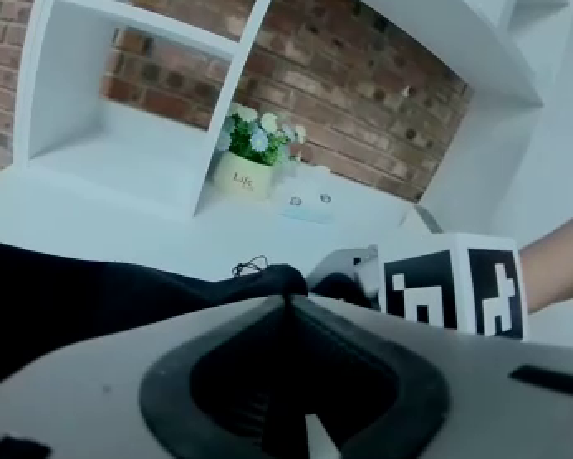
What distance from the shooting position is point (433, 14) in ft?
1.096

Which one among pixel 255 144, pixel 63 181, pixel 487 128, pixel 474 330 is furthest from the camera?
pixel 487 128

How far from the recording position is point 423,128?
716 millimetres

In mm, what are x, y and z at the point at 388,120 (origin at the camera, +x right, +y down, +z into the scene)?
(313, -322, 672)

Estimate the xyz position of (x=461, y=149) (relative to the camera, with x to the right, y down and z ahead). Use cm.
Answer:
(55.3, -22.8, 66.2)

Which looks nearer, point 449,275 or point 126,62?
point 449,275

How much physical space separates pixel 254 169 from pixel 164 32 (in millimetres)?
288

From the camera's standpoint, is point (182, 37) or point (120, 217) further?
point (120, 217)

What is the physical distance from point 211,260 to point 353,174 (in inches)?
22.54

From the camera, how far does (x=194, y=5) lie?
15.68 inches

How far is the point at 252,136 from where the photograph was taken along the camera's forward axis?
420 millimetres

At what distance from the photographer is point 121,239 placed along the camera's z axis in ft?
0.907

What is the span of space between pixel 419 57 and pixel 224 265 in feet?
2.520

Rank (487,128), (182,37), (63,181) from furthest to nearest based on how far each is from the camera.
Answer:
(487,128) > (63,181) > (182,37)

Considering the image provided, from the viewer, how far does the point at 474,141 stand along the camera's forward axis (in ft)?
2.032

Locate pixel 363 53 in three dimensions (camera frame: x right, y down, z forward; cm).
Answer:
(21.0, -46.0, 54.1)

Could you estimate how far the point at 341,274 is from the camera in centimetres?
22.3

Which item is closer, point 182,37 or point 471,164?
point 182,37

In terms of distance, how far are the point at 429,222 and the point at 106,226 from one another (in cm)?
76.3

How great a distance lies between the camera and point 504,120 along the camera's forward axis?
0.528 m

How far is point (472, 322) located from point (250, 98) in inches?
24.14

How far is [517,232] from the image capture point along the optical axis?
1.659 feet

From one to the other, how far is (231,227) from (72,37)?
0.392 m
